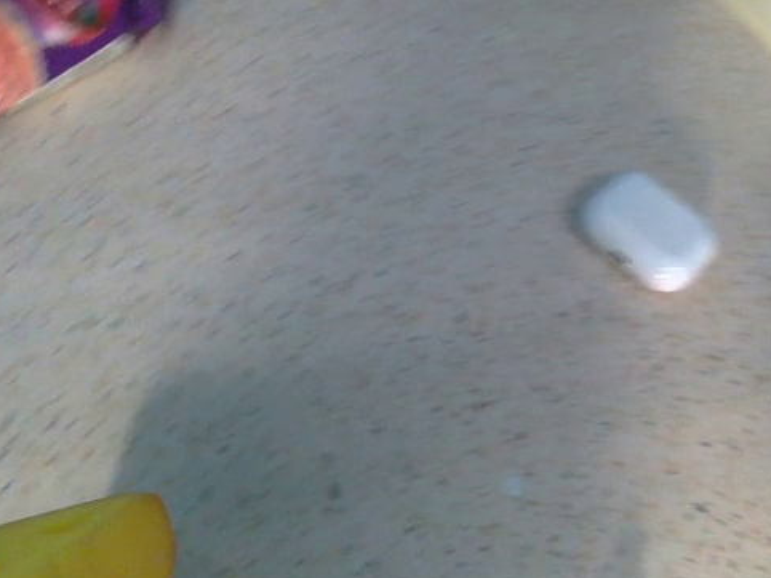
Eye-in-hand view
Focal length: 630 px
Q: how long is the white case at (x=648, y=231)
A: 6.1 cm
